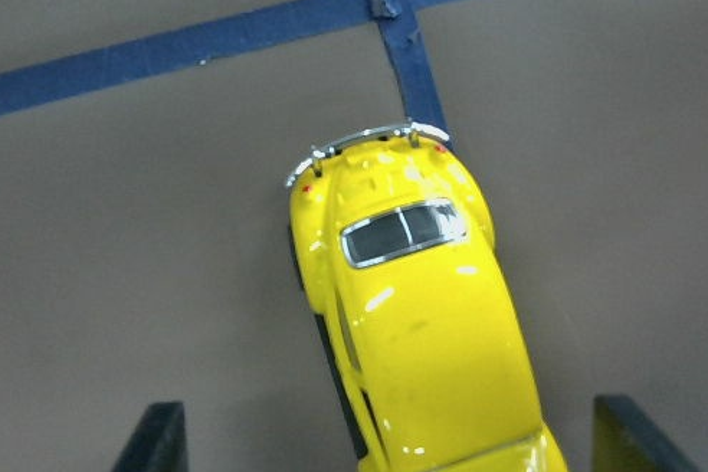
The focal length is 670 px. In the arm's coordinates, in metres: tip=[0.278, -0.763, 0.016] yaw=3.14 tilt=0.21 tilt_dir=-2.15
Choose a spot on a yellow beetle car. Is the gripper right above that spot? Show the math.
Yellow beetle car: pixel (410, 317)
Where the gripper would land: (384, 413)
Offset right in the picture ~ 0.002 m
Offset up in the picture ~ 0.027 m
Picture right, in the arm's axes = (cos(yaw), sin(yaw)) = (cos(3.14), sin(3.14)) = (-1.000, 0.002)
Picture up, in the arm's axes = (-sin(yaw), cos(yaw)) = (-0.002, -1.000)
Move = offset right * picture right + offset up * picture up = 0.002 * (-1.000, 0.002) + 0.027 * (-0.002, -1.000) = (-0.002, -0.027) m
Goal = tip + move = (0.278, -0.763) + (-0.002, -0.027) = (0.276, -0.790) m
Length of the move = sqrt((-0.002)**2 + (-0.027)**2) = 0.027 m
Lined up (within 0.02 m)? 0.027 >= 0.02, so no
